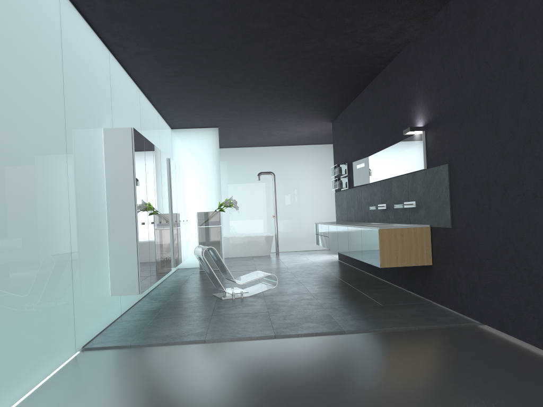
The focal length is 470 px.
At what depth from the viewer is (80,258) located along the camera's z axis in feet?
16.8

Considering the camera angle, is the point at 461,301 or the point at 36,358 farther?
the point at 461,301

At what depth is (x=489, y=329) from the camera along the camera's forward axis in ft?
16.6

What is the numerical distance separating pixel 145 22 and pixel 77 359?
401 cm

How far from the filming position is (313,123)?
12925 millimetres

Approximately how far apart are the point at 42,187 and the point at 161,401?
2179mm

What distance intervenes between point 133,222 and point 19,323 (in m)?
2.65

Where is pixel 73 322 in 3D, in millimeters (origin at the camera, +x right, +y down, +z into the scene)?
(-2028, 1114, 4813)

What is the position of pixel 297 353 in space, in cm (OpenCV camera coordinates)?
(25, 134, 451)

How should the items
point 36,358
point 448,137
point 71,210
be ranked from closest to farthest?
point 36,358
point 71,210
point 448,137

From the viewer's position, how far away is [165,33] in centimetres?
619

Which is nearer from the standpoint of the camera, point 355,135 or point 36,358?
point 36,358

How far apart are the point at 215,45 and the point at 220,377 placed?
15.4ft

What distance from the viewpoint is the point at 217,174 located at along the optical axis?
12.7 m

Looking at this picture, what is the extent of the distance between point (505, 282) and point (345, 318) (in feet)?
6.22

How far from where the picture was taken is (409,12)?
5925 mm

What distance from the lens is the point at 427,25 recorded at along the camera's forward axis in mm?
6308

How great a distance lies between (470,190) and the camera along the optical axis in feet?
17.6

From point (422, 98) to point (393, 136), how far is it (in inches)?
53.2

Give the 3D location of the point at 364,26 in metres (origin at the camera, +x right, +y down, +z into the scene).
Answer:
(1.24, -2.51, 6.28)

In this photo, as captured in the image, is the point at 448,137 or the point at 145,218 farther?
the point at 145,218

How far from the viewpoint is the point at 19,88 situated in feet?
12.6

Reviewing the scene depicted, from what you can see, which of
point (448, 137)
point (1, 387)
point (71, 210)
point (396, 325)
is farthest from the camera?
point (448, 137)
